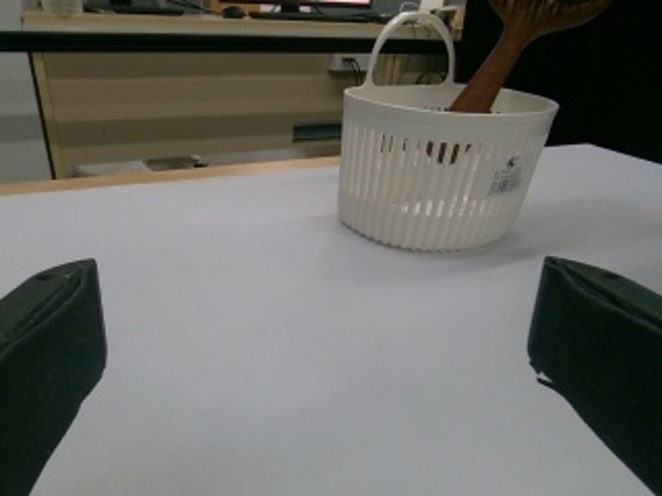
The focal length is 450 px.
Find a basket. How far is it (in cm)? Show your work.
Location: (437, 170)
Endpoints: (344, 105), (532, 176)
Apparent size = sqrt((532 - 344)**2 + (176 - 105)**2) = 201 px
True size ~ 14.3 cm
Distance from the camera = focal length * true size / apparent size = 450 * 14.3 / 201 = 32.0 cm
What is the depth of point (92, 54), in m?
1.253
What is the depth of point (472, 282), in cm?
29.4
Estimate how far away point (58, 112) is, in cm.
130.0
